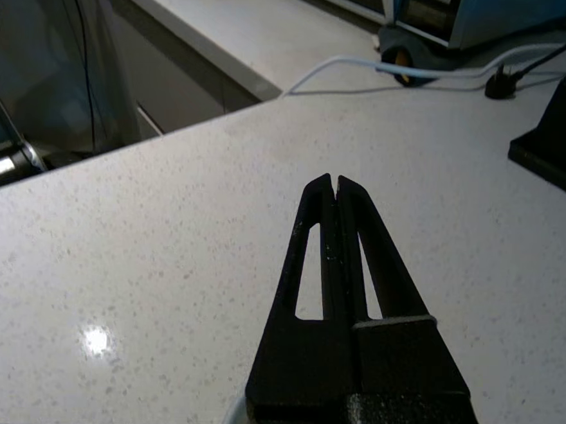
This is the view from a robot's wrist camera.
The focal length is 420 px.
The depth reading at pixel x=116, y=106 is 59.2 inches.
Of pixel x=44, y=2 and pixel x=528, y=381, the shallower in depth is pixel x=528, y=381.
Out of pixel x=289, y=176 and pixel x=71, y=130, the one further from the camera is pixel x=71, y=130.
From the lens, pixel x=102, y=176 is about 15.6 inches away.
